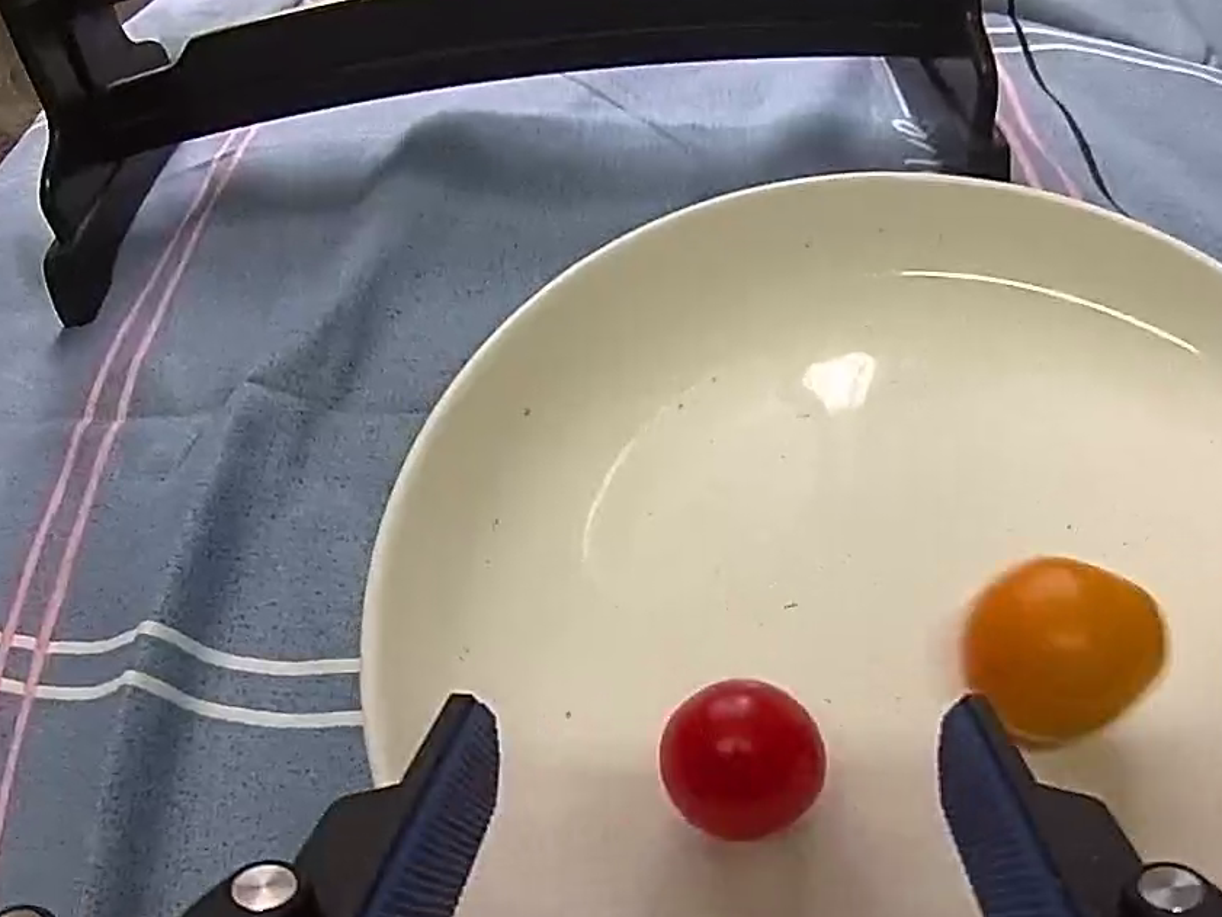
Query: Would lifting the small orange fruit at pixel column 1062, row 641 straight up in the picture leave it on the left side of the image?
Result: No
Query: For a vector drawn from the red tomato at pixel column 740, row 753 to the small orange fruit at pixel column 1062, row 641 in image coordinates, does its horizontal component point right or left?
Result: Right
